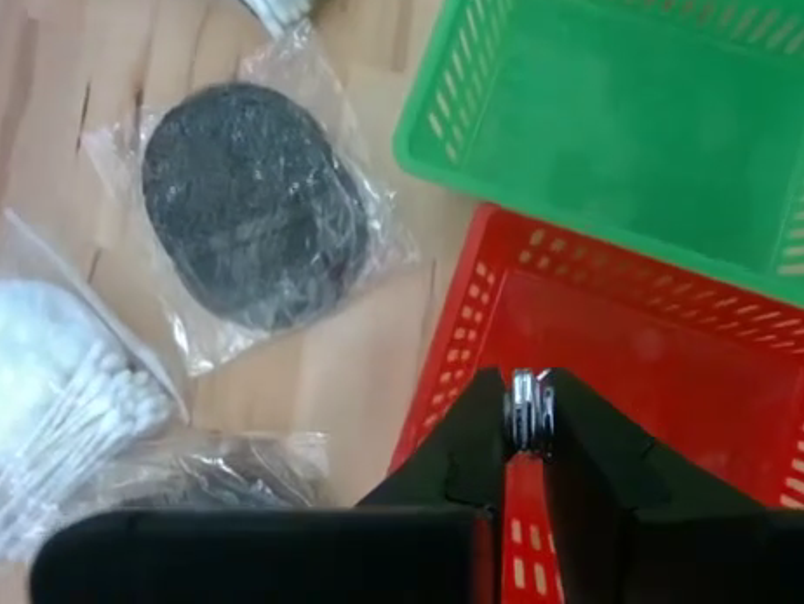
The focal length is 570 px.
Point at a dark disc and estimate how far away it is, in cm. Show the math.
Pixel: (254, 206)
Endpoints: (193, 97), (316, 315)
Size in the image = √((316 - 193)² + (315 - 97)²) = 250 px
Real size ≈ 9.4 cm
Depth = focal length × real size / size in the image = 570 × 9.4 / 250 = 21.4 cm
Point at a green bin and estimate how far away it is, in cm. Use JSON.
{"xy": [710, 117], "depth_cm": 22.0}
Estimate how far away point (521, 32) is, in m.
0.220
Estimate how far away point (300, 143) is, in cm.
21.0
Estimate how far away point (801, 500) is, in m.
0.203
